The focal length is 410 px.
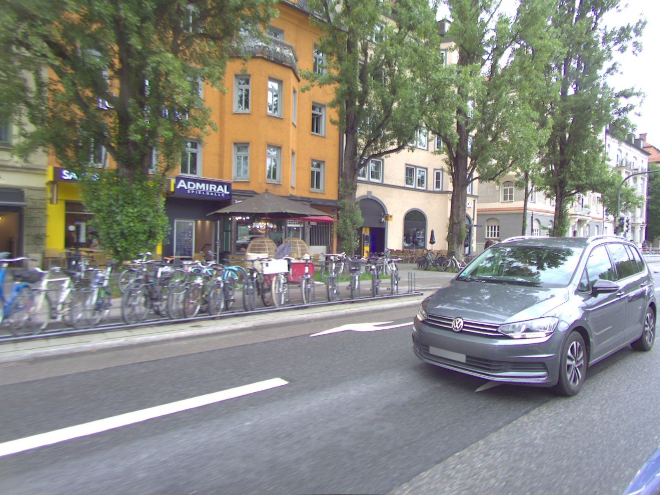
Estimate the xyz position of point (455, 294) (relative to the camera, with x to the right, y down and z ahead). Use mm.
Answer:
(1492, 532, 4808)

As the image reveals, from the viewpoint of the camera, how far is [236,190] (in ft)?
66.0

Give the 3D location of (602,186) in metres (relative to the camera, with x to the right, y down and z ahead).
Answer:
(16.85, -3.63, 24.67)

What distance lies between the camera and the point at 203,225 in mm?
22743

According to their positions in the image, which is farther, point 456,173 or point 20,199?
point 456,173

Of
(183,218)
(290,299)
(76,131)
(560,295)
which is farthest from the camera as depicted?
(183,218)

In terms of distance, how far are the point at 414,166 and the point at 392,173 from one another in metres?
2.58

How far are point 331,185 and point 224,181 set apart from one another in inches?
308

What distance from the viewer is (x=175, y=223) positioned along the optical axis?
64.7ft

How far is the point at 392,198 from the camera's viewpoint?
28.5 meters

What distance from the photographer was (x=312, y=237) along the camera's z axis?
2490cm

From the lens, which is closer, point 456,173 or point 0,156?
point 0,156

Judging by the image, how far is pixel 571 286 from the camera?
436 cm

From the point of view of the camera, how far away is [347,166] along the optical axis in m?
16.4

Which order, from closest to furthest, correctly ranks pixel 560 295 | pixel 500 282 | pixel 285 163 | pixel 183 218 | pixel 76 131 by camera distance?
pixel 560 295
pixel 500 282
pixel 76 131
pixel 183 218
pixel 285 163

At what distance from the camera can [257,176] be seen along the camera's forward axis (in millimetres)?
20483

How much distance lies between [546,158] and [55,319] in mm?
29834

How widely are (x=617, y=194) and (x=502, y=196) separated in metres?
19.3

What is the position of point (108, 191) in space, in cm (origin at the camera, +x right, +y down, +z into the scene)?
(-591, -145, 1114)

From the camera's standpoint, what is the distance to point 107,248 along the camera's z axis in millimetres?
11299

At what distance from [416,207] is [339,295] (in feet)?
71.0

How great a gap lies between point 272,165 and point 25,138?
1565 cm

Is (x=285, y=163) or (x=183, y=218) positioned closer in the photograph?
(x=183, y=218)
